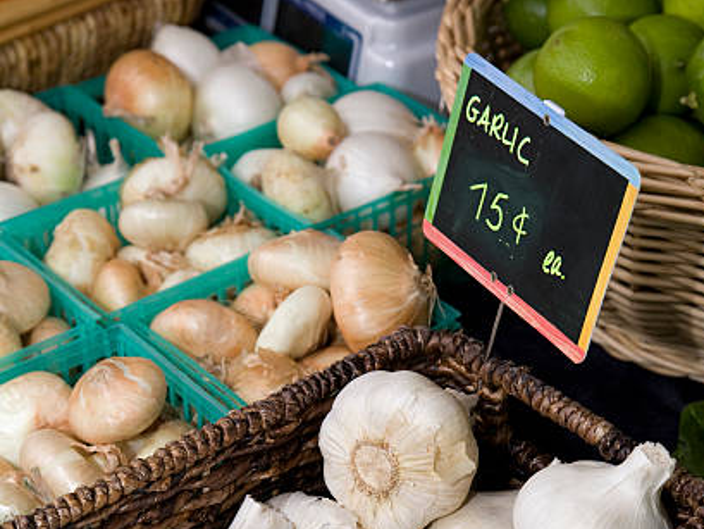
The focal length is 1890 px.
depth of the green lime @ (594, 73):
81.8 cm
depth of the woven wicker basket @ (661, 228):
82.2 cm
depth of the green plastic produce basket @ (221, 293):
90.7 cm
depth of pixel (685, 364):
87.7 cm
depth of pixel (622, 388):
88.6 cm
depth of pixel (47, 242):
94.6 cm
